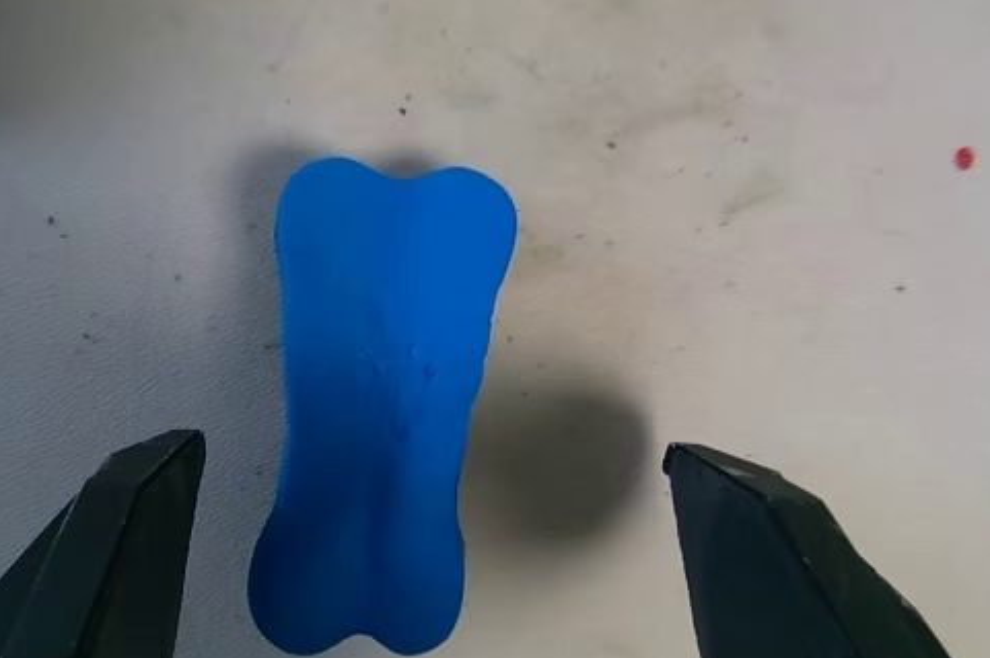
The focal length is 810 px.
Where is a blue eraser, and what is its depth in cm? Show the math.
Position in the image: (377, 420)
Edge pixels: (362, 633), (400, 178)
Size in pixels = sqrt((400 - 362)^2 + (633 - 178)^2) = 457 px
True size ≈ 6.6 cm
Depth = focal length * true size / size in pixels = 810 * 6.6 / 457 = 11.7 cm
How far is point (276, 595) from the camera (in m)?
0.120
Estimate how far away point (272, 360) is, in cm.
13.7
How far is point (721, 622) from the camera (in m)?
0.104
